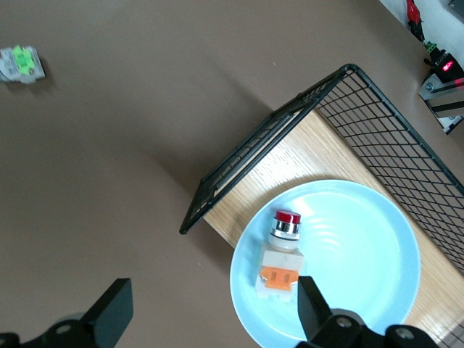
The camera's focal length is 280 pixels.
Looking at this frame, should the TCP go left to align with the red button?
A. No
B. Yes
A
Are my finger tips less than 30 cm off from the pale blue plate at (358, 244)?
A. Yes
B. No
A
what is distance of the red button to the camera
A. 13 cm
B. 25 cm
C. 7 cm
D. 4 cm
B
